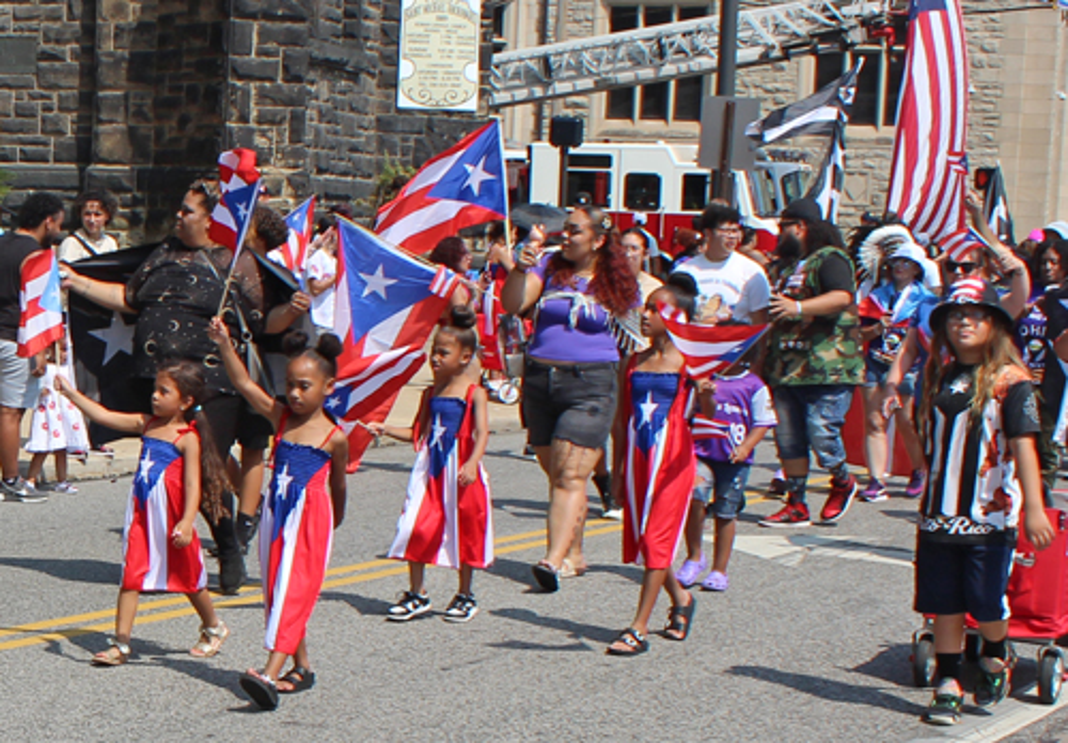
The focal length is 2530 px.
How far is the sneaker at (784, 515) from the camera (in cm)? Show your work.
Edge pixels: (759, 521), (811, 520)
Physical span across the line of sight ≈ 31.7 cm
Span in the image = √((811 - 759)² + (521 - 520)²) = 52 px
Depth = focal length × physical span / span in the image = 2530 × 31.7 / 52 = 1542.3 cm
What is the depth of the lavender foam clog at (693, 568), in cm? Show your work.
Edge pixels: (704, 554), (680, 584)
Physical span across the line of sight ≈ 19.2 cm
Span in the image = √((704 - 680)² + (584 - 554)²) = 38 px
Depth = focal length × physical span / span in the image = 2530 × 19.2 / 38 = 1278.3 cm
